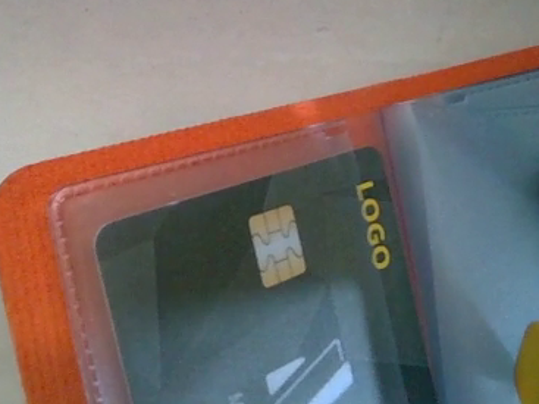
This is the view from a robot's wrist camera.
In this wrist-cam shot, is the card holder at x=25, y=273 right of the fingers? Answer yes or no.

No

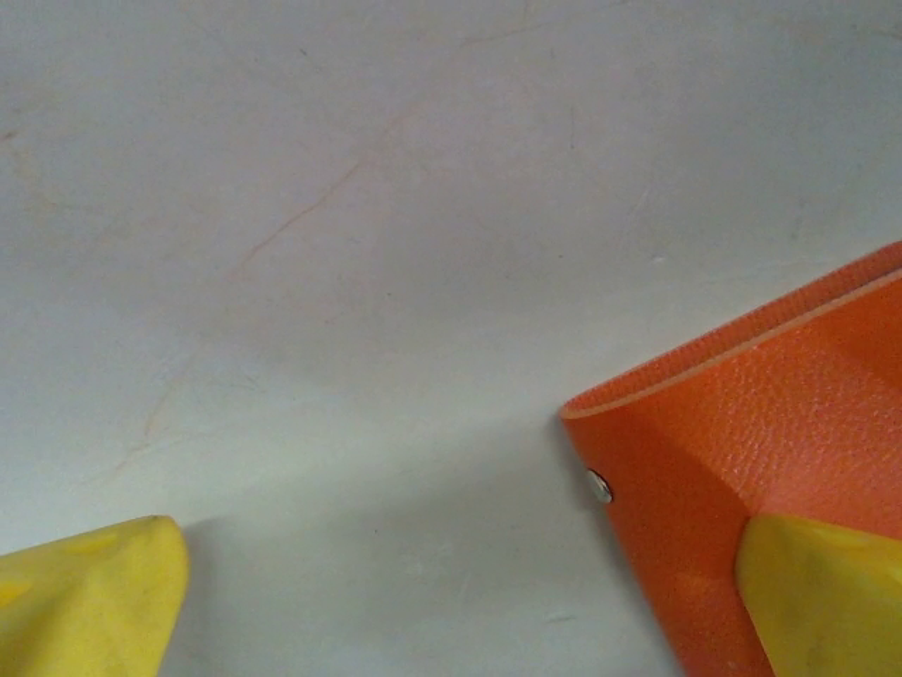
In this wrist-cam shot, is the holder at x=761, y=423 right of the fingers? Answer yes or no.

Yes

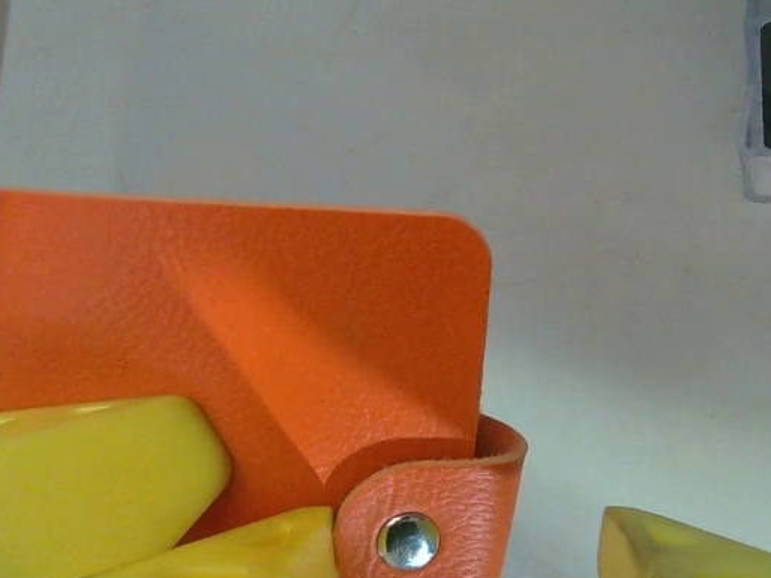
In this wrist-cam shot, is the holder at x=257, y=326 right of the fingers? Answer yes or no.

No

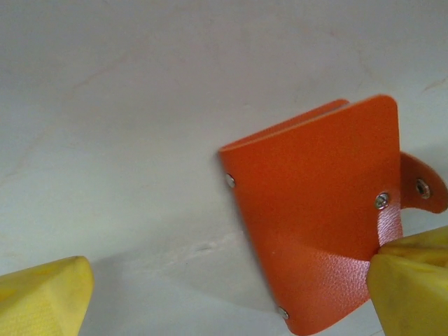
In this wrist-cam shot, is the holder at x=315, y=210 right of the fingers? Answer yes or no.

Yes

